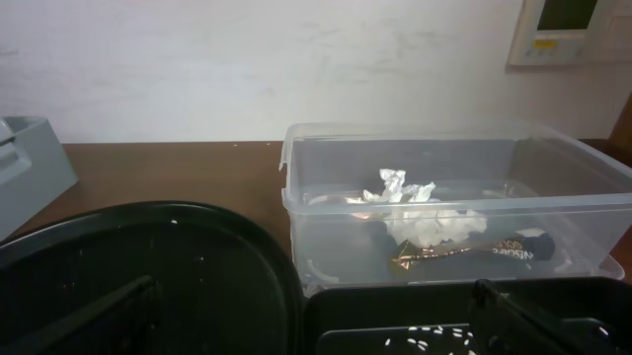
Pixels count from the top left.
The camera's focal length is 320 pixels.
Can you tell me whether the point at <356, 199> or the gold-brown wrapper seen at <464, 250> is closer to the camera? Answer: The gold-brown wrapper seen at <464, 250> is the nearer one.
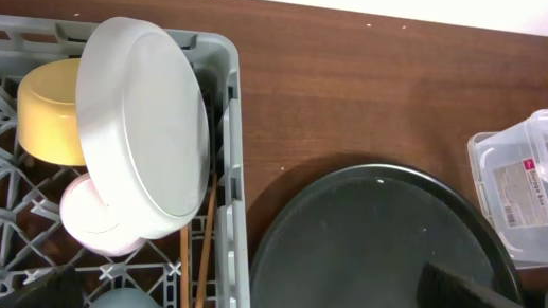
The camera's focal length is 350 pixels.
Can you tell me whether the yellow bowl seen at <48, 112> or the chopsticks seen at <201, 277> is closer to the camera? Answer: The yellow bowl is the nearer one.
